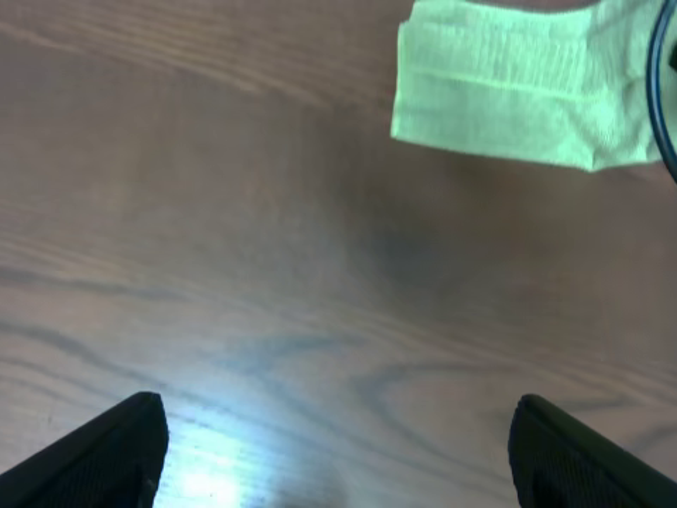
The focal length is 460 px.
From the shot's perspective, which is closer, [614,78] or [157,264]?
[157,264]

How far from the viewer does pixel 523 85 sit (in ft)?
1.288

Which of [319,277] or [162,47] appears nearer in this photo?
[319,277]

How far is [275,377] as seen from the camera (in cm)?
34.6

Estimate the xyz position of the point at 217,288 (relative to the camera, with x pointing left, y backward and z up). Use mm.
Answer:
(94, -356, -27)

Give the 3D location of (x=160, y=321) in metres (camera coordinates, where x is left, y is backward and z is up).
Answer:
(0.137, -0.349, -0.051)

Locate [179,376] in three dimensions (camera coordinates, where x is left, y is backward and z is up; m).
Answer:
(0.120, -0.343, -0.092)

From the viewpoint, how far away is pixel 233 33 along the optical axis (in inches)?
15.47

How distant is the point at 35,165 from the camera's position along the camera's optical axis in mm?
365

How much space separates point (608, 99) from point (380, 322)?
270 mm

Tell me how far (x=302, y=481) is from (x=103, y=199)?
0.267m

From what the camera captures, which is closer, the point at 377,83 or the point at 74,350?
the point at 74,350

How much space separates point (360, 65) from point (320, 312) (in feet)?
0.699

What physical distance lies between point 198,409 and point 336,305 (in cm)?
13.0

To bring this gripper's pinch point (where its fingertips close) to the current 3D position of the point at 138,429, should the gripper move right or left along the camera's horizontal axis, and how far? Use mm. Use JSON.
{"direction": "left", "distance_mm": 35}

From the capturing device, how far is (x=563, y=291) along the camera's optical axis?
36.9cm

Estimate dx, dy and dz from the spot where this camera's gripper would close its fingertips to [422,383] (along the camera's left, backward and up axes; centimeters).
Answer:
(-6.6, -25.6, -6.5)

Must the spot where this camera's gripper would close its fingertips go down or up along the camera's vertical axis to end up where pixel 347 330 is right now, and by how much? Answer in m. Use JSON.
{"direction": "down", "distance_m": 0.026}

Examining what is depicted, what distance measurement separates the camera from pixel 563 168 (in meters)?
0.386

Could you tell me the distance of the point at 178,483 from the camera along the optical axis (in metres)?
0.331

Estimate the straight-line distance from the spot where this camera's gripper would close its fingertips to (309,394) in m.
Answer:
0.261

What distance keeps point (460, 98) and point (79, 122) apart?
0.319 metres

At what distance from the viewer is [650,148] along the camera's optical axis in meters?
0.382

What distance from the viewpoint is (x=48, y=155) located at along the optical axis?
0.367m

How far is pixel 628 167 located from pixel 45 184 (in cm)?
48.3
